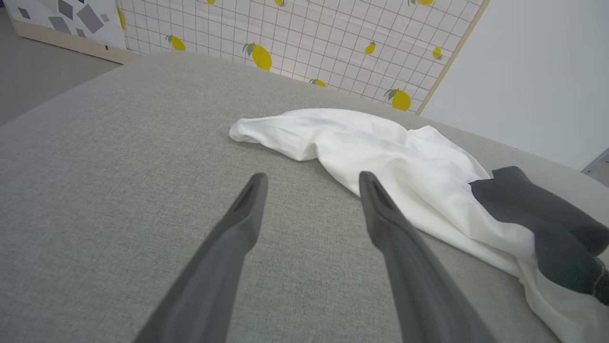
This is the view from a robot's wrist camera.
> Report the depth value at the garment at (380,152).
Roughly 23.9 centimetres
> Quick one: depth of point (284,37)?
Roughly 83.1 centimetres
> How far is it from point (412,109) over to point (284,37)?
Roughly 57.6 centimetres
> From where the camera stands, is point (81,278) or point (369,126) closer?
Point (81,278)
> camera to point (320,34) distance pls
Roughly 81.4 centimetres
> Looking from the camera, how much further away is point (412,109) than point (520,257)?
Roughly 73.2 centimetres
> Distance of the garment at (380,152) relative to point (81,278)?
Roughly 25.6 centimetres
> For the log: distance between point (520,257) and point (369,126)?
Roughly 19.7 centimetres
